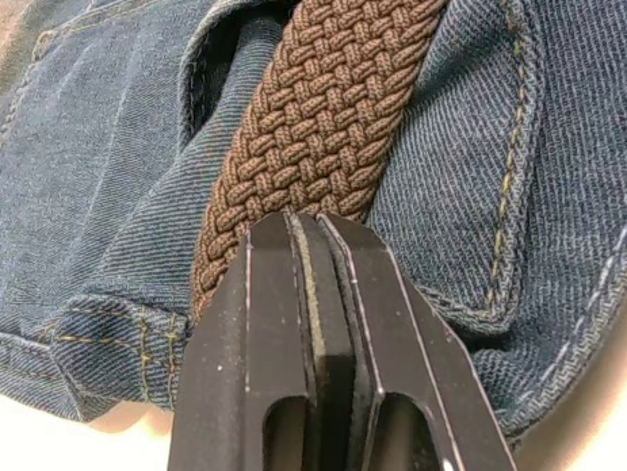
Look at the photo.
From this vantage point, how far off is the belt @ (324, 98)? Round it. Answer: Roughly 4 in from the viewpoint.
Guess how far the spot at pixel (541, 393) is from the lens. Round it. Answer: Roughly 3 in from the viewpoint.
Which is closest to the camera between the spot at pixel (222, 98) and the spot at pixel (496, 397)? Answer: It looks like the spot at pixel (496, 397) is nearer.
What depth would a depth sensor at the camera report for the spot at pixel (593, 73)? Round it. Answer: That's 4 in.
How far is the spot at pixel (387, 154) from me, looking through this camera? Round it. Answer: Approximately 4 in.
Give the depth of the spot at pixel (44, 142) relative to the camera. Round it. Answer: Somewhere near 7 in.
